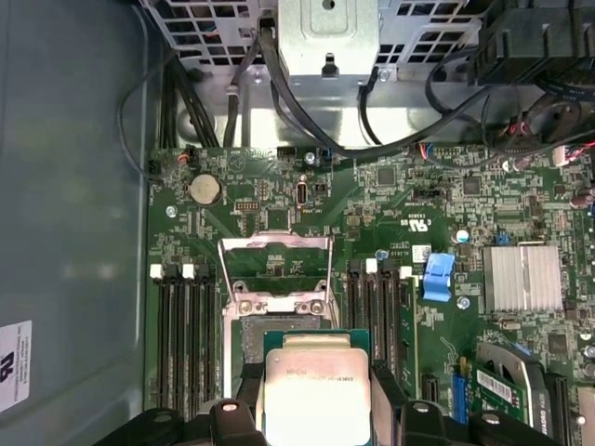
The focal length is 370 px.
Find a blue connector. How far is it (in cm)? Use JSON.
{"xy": [436, 277], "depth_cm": 24.1}
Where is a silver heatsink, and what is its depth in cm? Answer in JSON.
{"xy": [521, 277], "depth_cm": 23.3}
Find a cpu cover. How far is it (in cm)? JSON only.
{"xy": [276, 239], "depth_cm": 24.3}
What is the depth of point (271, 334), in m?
0.156
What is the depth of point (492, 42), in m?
0.187
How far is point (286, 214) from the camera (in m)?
0.250
